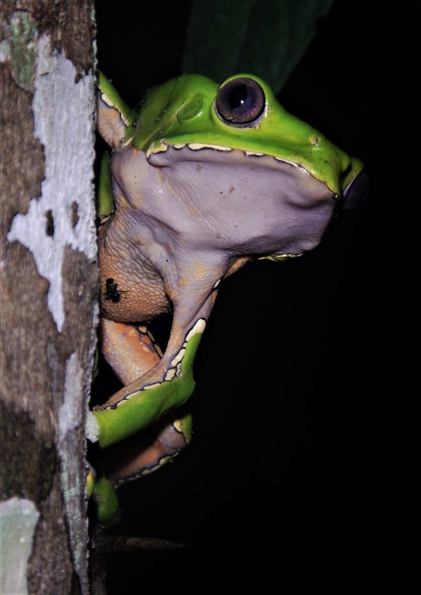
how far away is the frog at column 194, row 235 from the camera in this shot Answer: 6.4 inches
